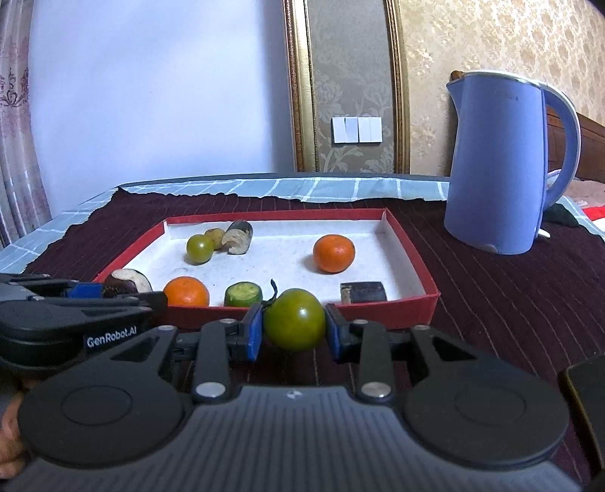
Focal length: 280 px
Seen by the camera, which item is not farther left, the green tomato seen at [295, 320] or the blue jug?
the blue jug
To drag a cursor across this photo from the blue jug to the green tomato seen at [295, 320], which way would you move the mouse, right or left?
left
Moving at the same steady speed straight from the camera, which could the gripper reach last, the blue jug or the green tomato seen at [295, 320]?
the blue jug
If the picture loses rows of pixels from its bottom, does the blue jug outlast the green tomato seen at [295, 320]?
yes
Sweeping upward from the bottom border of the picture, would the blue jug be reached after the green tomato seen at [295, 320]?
yes
